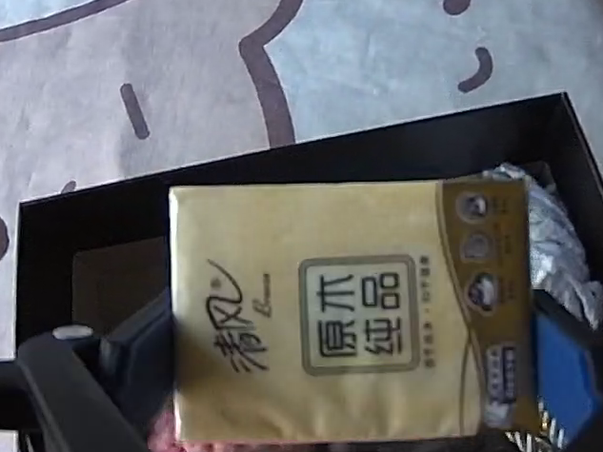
The span of the yellow tissue pack from edge to edge is 0.062 metres.
The camera depth at the yellow tissue pack is 0.119 metres.
